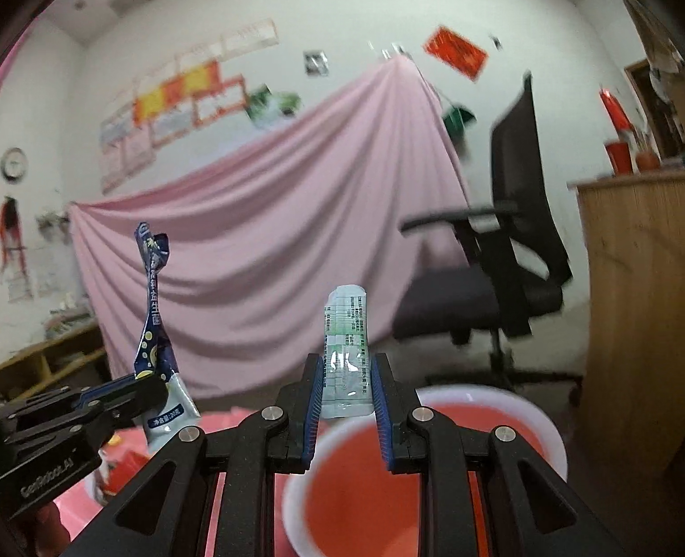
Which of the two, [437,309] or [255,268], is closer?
[437,309]

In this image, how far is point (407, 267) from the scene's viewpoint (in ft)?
3.416

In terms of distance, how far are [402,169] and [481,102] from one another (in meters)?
0.643

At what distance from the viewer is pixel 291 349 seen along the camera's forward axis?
1.037 metres

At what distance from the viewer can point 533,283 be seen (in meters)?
0.518

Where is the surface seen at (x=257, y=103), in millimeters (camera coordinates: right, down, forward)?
(-375, -782, 1001)

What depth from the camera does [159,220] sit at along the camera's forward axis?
967 mm

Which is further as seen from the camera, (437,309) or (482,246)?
(437,309)

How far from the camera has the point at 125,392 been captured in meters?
0.107

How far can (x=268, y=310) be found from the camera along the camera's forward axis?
3.374 feet

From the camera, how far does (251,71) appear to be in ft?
3.203

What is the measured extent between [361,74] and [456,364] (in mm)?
1410

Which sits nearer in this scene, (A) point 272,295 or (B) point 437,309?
(B) point 437,309

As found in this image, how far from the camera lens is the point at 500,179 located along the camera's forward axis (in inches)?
29.27

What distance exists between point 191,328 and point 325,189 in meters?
0.778

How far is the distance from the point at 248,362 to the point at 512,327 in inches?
37.97

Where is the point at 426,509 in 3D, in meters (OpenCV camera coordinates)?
(0.020, 0.054, 0.045)

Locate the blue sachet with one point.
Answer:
(154, 305)
